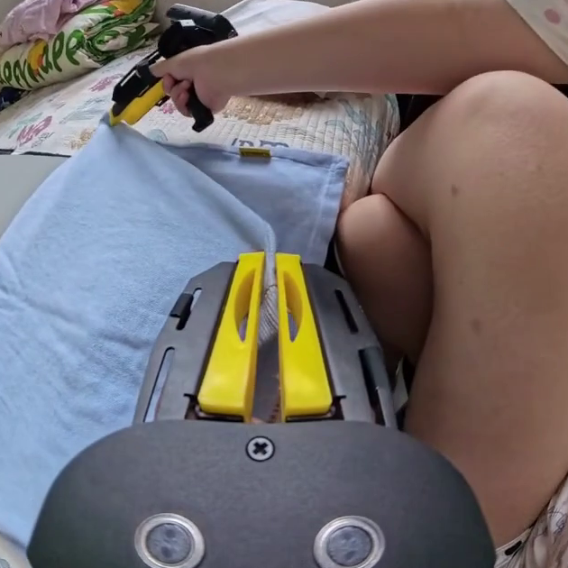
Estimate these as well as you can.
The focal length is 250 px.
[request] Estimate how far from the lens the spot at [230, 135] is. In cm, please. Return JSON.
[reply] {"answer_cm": 37.1}
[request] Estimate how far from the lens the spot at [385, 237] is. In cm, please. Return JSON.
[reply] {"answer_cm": 25.1}
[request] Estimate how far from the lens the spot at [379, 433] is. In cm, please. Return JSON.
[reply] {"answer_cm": 5.4}
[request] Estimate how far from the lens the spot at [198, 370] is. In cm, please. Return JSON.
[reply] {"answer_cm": 7.2}
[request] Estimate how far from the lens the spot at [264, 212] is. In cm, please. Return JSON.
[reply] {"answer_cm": 27.1}
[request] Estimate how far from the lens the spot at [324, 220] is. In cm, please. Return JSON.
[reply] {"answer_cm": 28.0}
